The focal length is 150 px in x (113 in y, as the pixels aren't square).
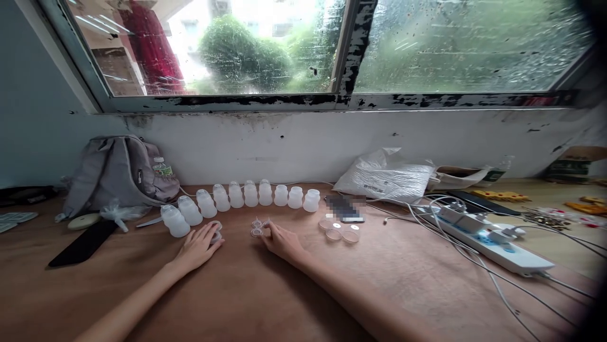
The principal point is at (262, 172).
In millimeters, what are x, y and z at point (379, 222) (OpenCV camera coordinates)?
(375, 214, 481)

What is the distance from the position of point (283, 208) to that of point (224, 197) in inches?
8.76

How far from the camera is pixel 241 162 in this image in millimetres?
680

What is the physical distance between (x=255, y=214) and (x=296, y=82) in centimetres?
662.5

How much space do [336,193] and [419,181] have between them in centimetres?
27.9

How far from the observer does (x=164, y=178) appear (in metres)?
0.597

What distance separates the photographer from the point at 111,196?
559 millimetres

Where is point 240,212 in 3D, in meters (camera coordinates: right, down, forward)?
(-0.078, 0.197, 0.545)

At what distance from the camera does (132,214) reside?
527 mm

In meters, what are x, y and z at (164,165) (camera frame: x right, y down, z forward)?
(-0.385, -0.030, 0.593)

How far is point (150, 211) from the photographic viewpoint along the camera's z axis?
0.557 m

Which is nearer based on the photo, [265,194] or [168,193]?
[265,194]

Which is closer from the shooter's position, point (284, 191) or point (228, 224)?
point (228, 224)

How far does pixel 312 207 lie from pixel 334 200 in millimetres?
132

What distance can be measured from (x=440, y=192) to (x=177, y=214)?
103.1 cm

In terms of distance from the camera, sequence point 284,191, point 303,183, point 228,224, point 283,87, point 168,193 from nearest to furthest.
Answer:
point 228,224, point 284,191, point 168,193, point 303,183, point 283,87

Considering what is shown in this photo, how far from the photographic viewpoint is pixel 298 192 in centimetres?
51.7

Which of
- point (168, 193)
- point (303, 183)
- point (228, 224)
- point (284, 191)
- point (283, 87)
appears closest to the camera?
point (228, 224)

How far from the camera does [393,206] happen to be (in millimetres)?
562

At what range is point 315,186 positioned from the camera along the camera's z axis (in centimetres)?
70.8

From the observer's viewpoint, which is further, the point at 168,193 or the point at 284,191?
the point at 168,193

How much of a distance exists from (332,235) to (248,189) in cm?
31.5

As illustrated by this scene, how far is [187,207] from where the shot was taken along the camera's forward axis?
45.7 cm
